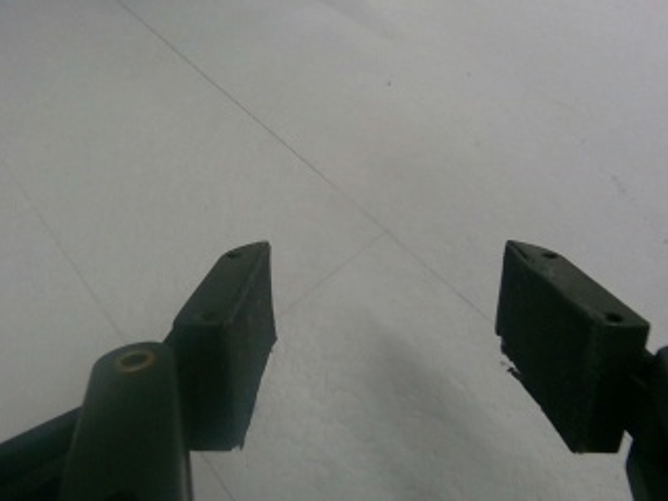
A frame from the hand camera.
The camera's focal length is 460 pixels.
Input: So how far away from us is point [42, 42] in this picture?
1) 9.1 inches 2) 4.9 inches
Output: 1
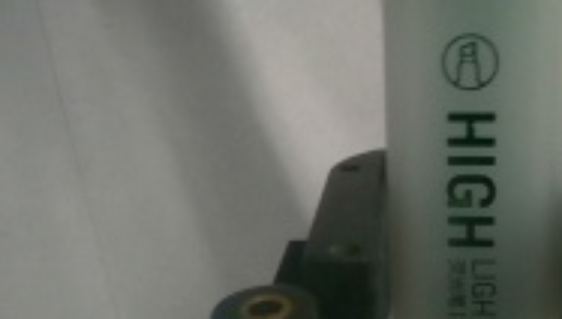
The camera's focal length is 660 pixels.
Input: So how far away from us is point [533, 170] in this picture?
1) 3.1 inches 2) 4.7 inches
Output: 1
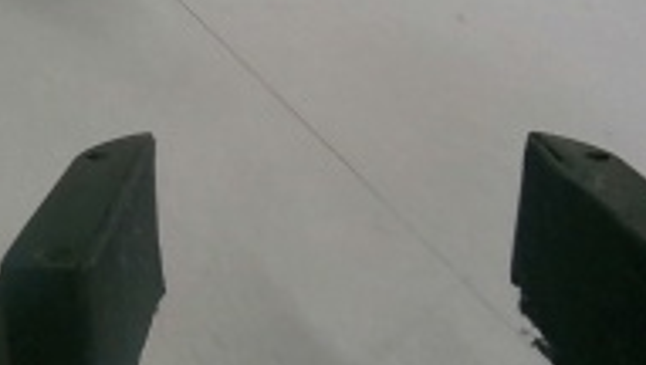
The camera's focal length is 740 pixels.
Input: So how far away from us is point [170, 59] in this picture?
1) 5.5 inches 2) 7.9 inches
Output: 2
